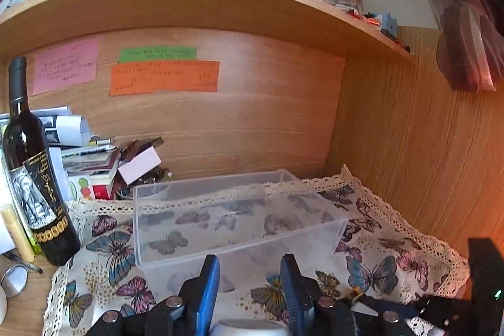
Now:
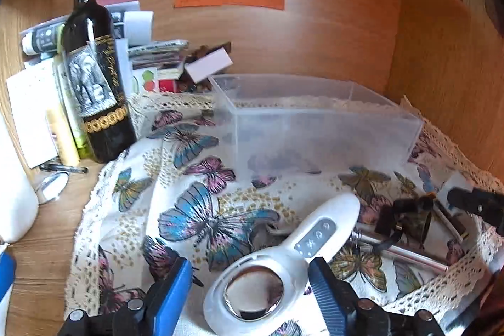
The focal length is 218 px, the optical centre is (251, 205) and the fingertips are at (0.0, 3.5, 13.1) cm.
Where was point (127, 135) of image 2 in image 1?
[71, 240]
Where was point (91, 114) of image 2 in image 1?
[37, 228]
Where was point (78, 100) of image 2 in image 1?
[24, 213]
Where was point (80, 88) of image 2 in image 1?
[24, 205]
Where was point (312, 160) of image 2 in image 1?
[228, 276]
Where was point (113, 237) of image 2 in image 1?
out of view
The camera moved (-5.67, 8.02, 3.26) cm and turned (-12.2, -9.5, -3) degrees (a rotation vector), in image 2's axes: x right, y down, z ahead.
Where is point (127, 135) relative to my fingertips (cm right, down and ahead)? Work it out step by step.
Match in image 1: (71, 240)
Lens distortion: too large to triangulate
Depth ≈ 24.5 cm
Right of the camera ≈ -16.5 cm
Down from the camera ≈ -9.3 cm
From the fingertips = (right, down, depth) - fingertips = (-16.5, -9.3, 24.5) - (0.0, 3.5, 13.1) = (-16.5, -12.8, 11.4) cm
If I closed now, would that point be between the fingertips? no
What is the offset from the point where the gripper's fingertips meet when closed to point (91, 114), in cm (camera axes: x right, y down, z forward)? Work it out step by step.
Match in image 1: (37, 228)
Lens distortion: too large to triangulate
Depth ≈ 18.8 cm
Right of the camera ≈ -18.8 cm
Down from the camera ≈ -10.7 cm
From the fingertips = (right, down, depth) - fingertips = (-18.8, -10.7, 18.8) - (0.0, 3.5, 13.1) = (-18.8, -14.2, 5.7) cm
If I closed now, would that point be between the fingertips? no
